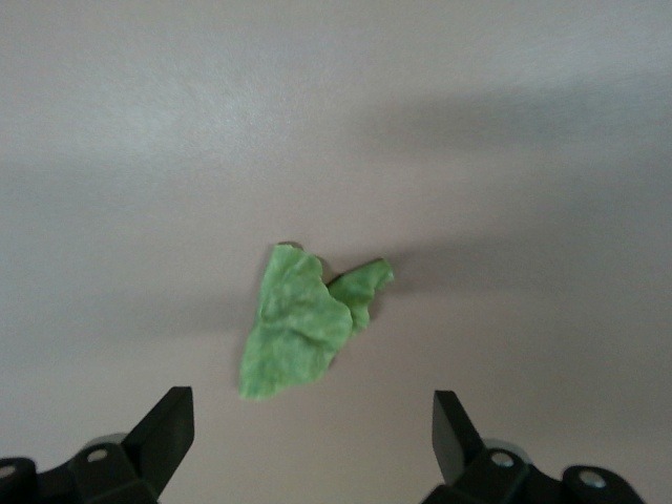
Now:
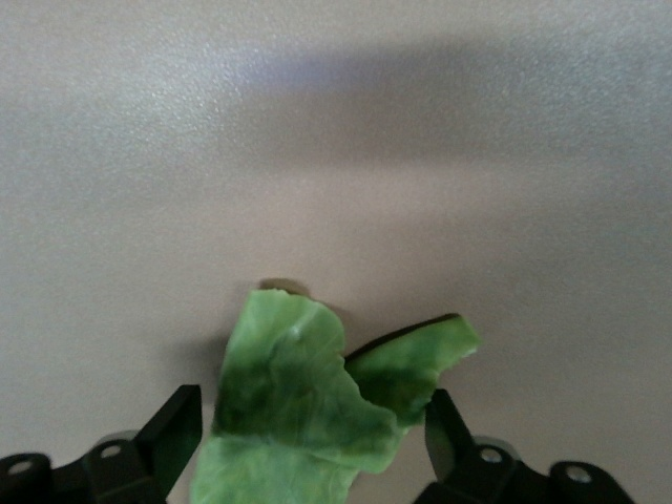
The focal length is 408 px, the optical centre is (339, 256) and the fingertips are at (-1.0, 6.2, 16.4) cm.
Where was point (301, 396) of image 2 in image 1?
[301, 303]
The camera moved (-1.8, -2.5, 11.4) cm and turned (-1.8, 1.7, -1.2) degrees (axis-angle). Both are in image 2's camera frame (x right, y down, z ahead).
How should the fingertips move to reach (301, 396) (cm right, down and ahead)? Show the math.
Match in image 1: (301, 303)
Lens distortion: small
With the camera's turn undone = (301, 303) rotated by (1.8, -1.7, 1.2) degrees = (288, 289)
Disparity in y = 289 − 396 = -107 px
Pixels from centre = 289 − 256 = 33 px
Depth = (focal length × move down − pixels from centre × move ahead) / disparity = (408 × (-2.5) − 33 × 11.4) / (-107) = (-1020 − 376.2) / (-107) = -1396.2 / (-107) = 13.0 cm
Right of the camera = (x − centre x) × depth / focal length = (301 − 339) × 13.0 / 408 = -1.2 cm
Down from the camera = (y − centre y) × depth / focal length = (396 − 256) × 13.0 / 408 = 4.5 cm
From the fingertips = (right, down, depth) − fingertips = (-1.2, 4.5, 13.0) − (-1.0, 6.2, 16.4) = (-0.2, -1.7, -3.4) cm
Between the fingers? no
